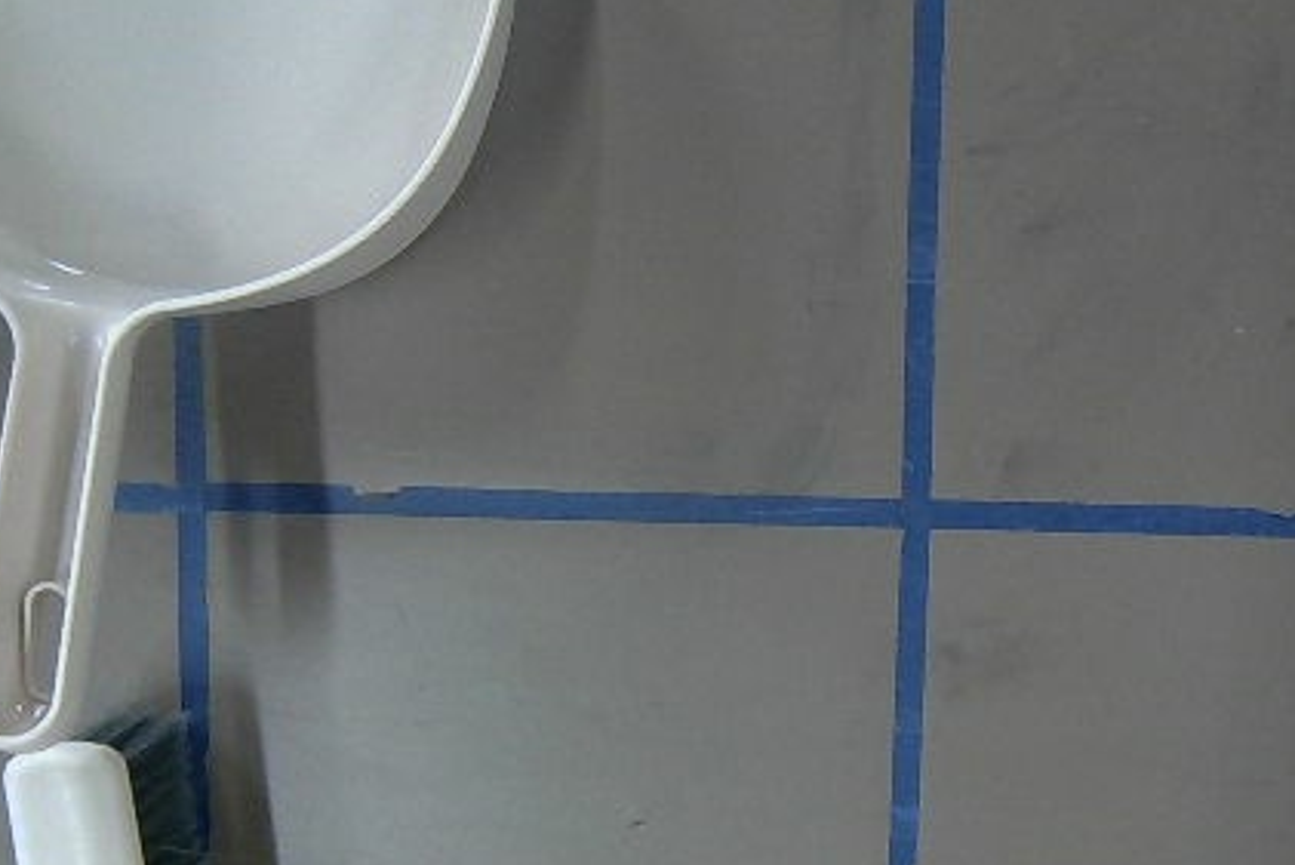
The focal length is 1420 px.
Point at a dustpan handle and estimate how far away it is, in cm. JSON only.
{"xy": [19, 697], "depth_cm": 43.7}
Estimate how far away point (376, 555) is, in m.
0.480
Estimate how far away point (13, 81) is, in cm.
46.1
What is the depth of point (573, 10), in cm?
46.0
